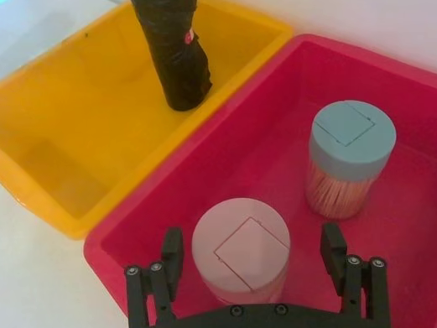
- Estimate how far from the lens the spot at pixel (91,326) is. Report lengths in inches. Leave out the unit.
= 10.0
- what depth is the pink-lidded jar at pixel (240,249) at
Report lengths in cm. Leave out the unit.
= 17.9
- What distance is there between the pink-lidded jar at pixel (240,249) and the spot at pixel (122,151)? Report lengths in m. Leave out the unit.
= 0.209
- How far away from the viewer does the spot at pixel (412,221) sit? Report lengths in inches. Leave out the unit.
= 10.3
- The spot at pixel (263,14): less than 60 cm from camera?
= yes
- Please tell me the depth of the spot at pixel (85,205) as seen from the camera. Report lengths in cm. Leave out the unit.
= 31.9
